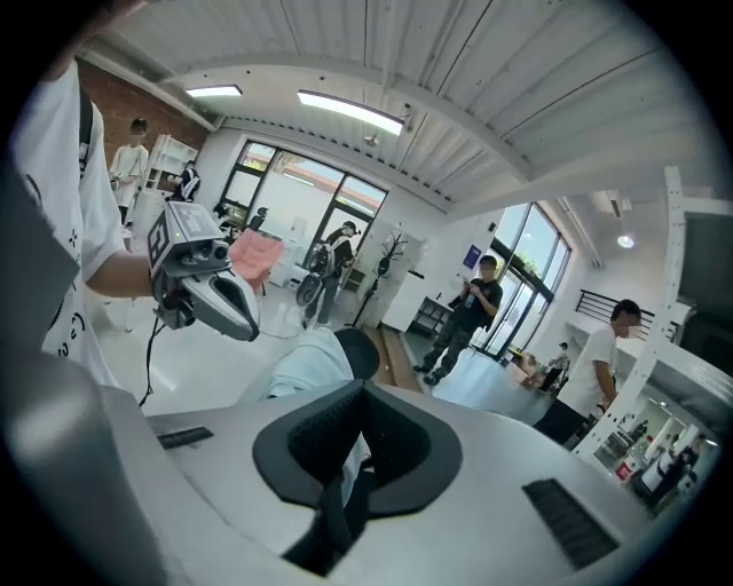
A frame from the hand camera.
What margin of depth does the surface at (376, 218) have over the surface at (244, 253), in centimeters?
=> 102 centimeters.
Is the camera closer to the surface at (509, 167) than to the surface at (345, 247)? Reply YES or NO.
=> YES.
What's the z-distance of the surface at (518, 354) from the camera, in centimeters?
=> 408 centimeters.
What's the distance to the surface at (289, 143) from the camera position, in centimeters?
=> 272 centimeters.
In the actual world, the surface at (518, 354) is how far from the surface at (509, 167), in centimeters?
=> 533 centimeters.
What distance is the surface at (417, 268) from the camera at, in centimeters?
=> 331 centimeters.
